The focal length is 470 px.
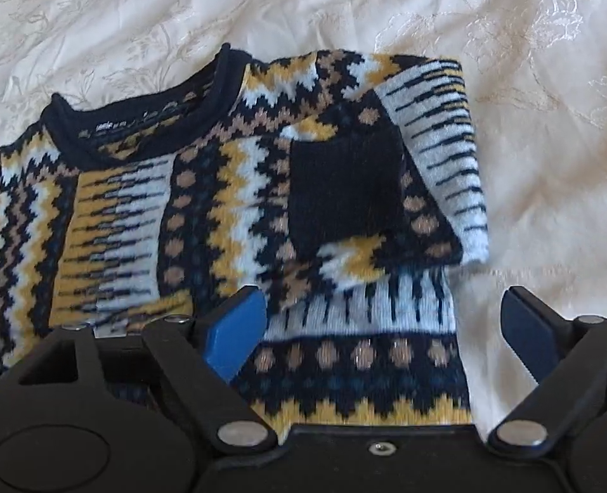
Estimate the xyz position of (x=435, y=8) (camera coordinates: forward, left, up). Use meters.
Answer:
(0.314, -0.096, 0.179)

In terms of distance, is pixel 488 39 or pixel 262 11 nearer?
pixel 488 39

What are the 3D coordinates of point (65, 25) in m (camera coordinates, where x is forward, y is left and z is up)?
(0.484, 0.306, 0.254)

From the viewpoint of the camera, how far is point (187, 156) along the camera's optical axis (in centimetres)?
30.2

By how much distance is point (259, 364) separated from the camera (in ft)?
0.769

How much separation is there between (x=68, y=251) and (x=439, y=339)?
24.6cm

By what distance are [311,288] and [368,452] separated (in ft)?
0.585

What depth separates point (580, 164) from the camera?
22.6cm

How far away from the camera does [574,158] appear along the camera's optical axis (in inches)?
9.05

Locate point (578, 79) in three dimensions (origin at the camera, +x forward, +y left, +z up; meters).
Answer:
(0.250, -0.173, 0.104)

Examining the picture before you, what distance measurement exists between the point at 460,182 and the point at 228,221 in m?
0.130

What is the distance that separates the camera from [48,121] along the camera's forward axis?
14.56 inches

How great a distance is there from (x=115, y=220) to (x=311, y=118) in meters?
0.147

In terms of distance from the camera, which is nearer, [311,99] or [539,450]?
[539,450]

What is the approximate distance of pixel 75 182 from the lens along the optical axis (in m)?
0.329

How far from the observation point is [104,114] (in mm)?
370

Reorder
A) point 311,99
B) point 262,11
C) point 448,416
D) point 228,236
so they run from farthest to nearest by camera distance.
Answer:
1. point 262,11
2. point 311,99
3. point 228,236
4. point 448,416

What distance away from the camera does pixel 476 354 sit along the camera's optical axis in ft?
0.706

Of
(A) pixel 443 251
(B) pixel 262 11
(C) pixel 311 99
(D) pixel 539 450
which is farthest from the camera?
(B) pixel 262 11

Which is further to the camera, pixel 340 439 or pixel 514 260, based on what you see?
pixel 514 260

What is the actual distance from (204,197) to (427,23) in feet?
0.661

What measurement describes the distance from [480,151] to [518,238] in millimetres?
61

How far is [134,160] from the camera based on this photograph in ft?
1.098
